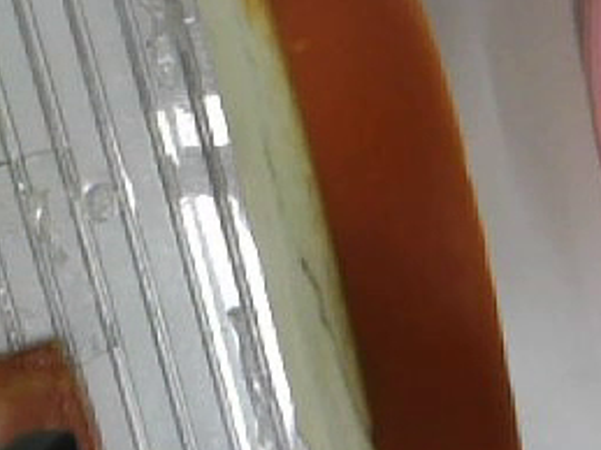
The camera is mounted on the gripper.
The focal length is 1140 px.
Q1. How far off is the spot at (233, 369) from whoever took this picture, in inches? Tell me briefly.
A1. The camera is separated from the spot at (233, 369) by 10.9 in.

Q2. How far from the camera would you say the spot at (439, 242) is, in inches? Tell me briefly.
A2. The range from the camera to the spot at (439, 242) is 5.2 in.

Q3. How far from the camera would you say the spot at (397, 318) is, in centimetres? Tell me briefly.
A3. The range from the camera to the spot at (397, 318) is 13.3 cm.

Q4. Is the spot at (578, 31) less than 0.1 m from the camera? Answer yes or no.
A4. no

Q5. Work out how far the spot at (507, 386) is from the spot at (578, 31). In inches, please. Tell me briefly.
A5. The straight-line distance between the spot at (507, 386) and the spot at (578, 31) is 5.5 in.

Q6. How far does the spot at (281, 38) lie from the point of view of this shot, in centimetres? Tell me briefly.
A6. The camera sees the spot at (281, 38) at a depth of 13.3 cm.

